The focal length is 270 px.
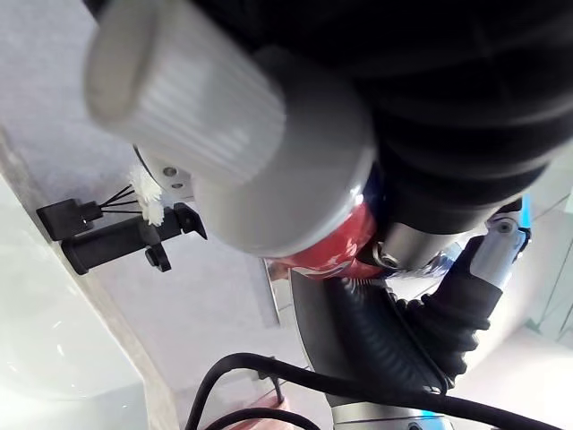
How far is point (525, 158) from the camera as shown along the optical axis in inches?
1.77

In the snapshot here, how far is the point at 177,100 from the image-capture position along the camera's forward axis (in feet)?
0.111

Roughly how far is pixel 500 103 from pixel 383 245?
0.053 meters

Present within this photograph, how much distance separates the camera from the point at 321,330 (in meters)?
0.169

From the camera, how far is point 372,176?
0.198ft

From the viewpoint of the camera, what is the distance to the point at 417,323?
0.206 m

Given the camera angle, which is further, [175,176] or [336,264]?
[175,176]

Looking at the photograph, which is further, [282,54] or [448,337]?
[448,337]

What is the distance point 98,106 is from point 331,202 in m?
0.039

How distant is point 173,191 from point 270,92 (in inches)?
3.41

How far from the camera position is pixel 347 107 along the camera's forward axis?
0.169 feet

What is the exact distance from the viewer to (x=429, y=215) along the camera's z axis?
63 mm

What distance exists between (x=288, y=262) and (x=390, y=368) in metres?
0.143

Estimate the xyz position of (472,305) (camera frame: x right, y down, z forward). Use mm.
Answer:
(142, 64, 211)

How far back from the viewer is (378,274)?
10.4cm

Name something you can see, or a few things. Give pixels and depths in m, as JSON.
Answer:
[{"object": "white ribbed cap", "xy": [206, 135], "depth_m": 0.040}]

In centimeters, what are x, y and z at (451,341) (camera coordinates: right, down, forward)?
(11.8, 8.7, 19.9)
